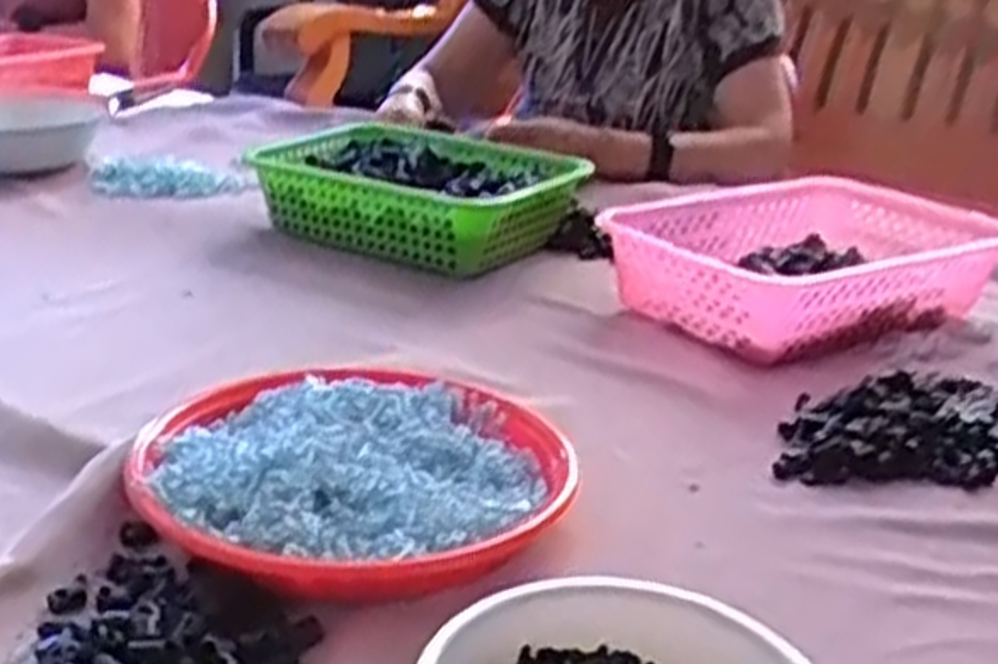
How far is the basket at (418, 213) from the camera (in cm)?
120.5
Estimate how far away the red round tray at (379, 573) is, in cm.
72.0
